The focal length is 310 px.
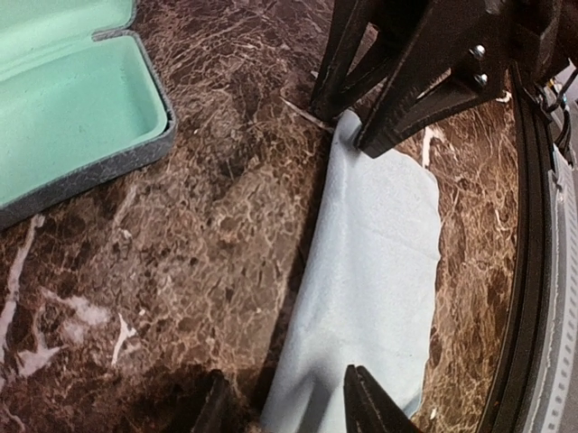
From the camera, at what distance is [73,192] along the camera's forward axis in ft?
0.308

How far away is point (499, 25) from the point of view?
2.99 inches

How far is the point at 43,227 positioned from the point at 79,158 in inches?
1.18

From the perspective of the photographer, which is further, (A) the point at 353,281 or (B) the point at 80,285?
(A) the point at 353,281

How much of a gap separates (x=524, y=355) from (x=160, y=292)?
0.218m

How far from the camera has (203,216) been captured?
4.47 inches

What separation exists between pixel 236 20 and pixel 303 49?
0.044 meters

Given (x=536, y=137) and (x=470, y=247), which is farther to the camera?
(x=536, y=137)

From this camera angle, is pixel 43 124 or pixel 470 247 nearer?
pixel 43 124

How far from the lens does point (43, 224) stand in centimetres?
9.2

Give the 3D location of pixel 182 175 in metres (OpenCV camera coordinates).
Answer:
(-0.038, -0.016, 0.116)

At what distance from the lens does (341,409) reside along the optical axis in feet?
0.332

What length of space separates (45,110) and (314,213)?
0.127 m

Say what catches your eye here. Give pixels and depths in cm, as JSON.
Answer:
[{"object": "light blue cloth", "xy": [370, 271], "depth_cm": 12.6}]

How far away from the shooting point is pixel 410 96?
0.334 ft

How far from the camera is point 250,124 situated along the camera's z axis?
13.3 centimetres

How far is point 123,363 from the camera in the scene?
0.088 metres

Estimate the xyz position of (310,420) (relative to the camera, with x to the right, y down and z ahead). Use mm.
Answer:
(11, 74, 96)
